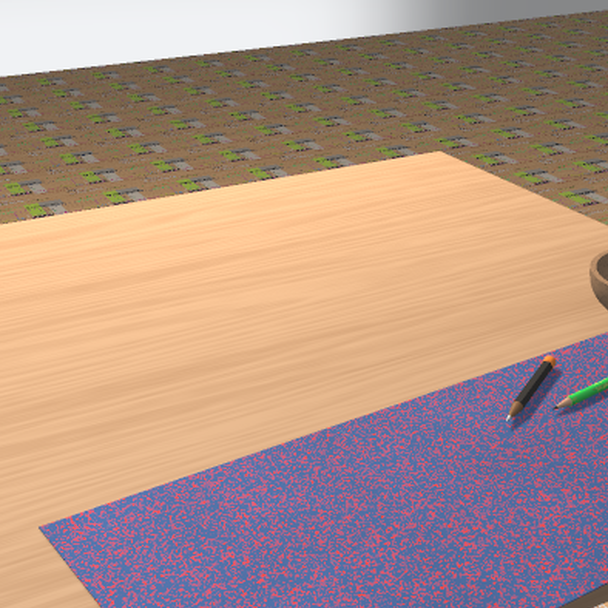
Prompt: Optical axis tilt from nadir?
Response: 67°.

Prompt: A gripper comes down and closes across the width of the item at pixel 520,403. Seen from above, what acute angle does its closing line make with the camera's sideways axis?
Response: 29°.

